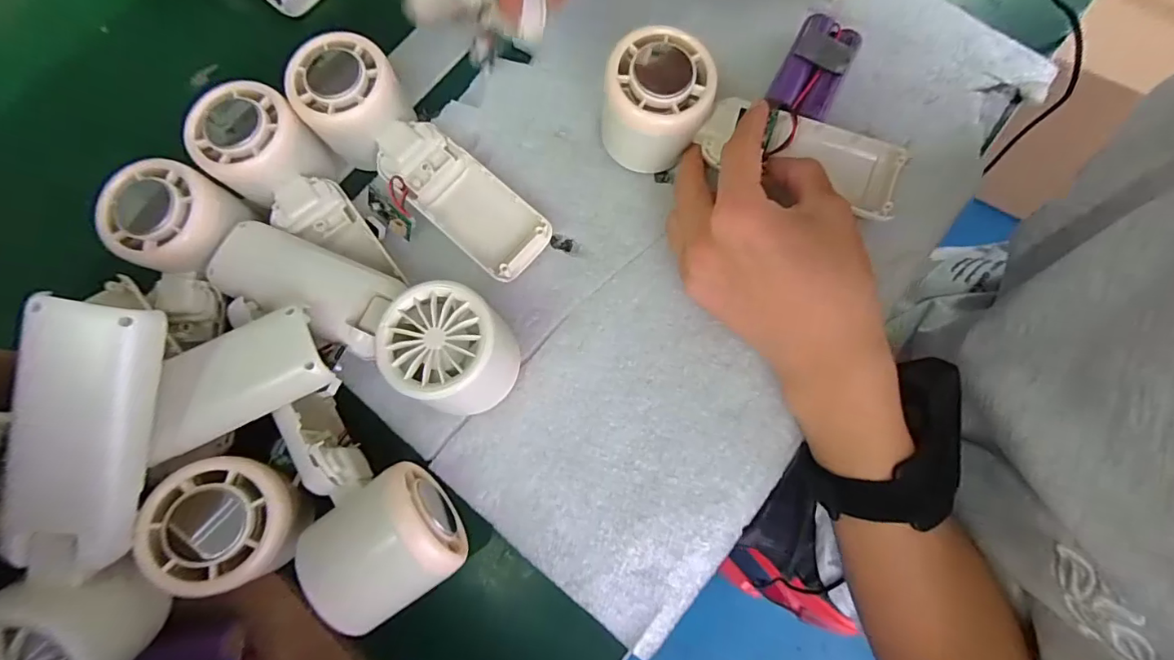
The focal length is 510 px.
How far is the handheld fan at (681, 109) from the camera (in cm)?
28.0
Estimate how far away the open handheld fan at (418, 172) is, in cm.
29.6
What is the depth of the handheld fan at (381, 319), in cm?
25.7
